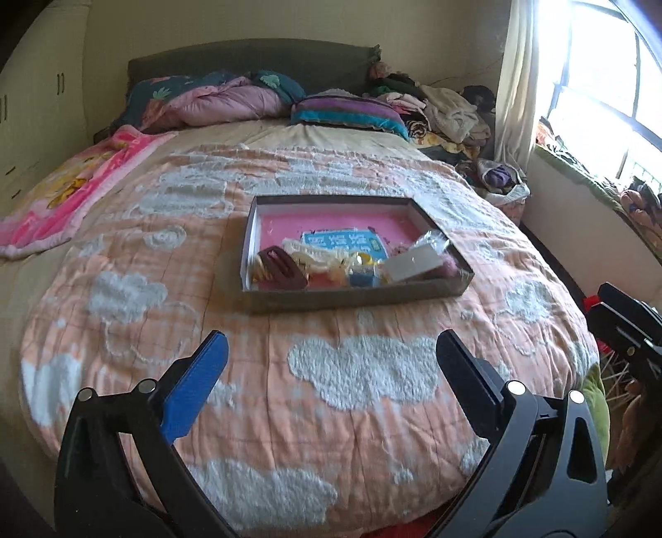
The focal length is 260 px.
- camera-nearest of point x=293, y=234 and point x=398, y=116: point x=293, y=234
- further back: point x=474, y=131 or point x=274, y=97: point x=474, y=131
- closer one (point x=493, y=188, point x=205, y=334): point x=205, y=334
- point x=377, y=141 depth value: 1.001 meters
